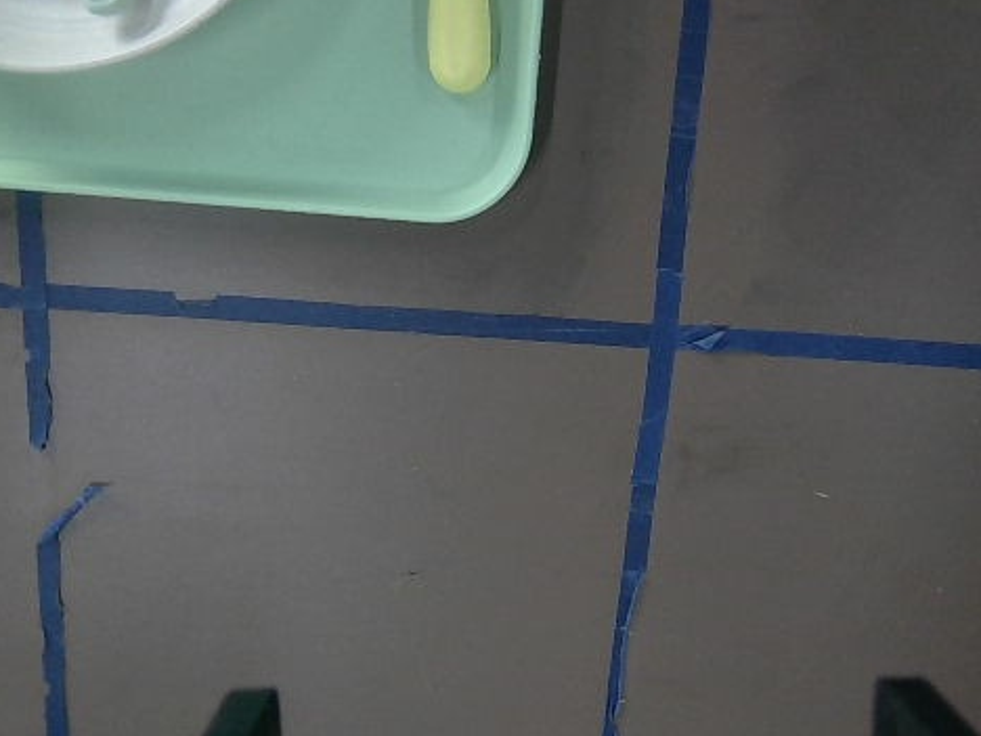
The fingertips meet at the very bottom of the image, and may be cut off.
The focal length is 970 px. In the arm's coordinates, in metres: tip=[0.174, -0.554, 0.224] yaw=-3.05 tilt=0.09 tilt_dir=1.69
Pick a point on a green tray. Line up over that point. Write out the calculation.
Green tray: pixel (300, 101)
Going straight down, the gripper lands at: (531, 386)
Offset right in the picture ≈ -0.083 m
Offset up in the picture ≈ 0.111 m
Picture right, in the arm's axes = (cos(yaw), sin(yaw)) = (cos(-3.05), sin(-3.05)) = (-0.996, -0.091)
Picture up, in the arm's axes = (-sin(yaw), cos(yaw)) = (0.091, -0.996)
Move = offset right × picture right + offset up × picture up = -0.083 × (-0.996, -0.091) + 0.111 × (0.091, -0.996) = (0.093, -0.103) m
Target = tip + move = (0.174, -0.554) + (0.093, -0.103) = (0.267, -0.657) m
Length of the move = √(0.093² + (-0.103)²) = 0.139 m
Lined up to begin with (within 0.02 m)? 0.139 ≥ 0.02, so no
